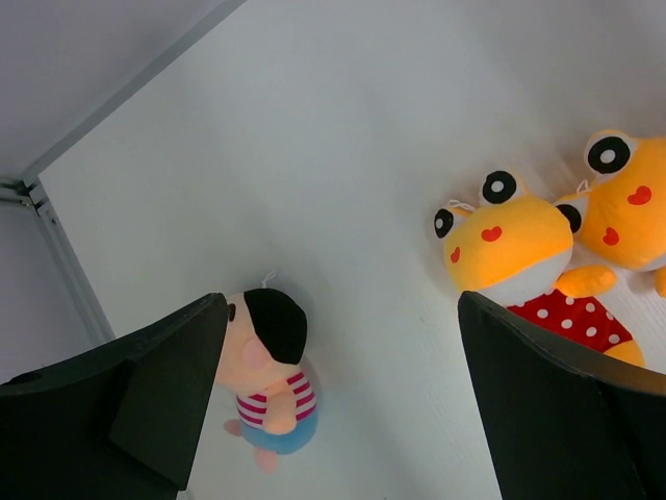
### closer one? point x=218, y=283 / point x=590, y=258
point x=590, y=258

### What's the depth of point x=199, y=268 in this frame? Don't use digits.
four hundred ninety-three millimetres

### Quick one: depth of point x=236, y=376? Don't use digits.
three hundred sixty-eight millimetres

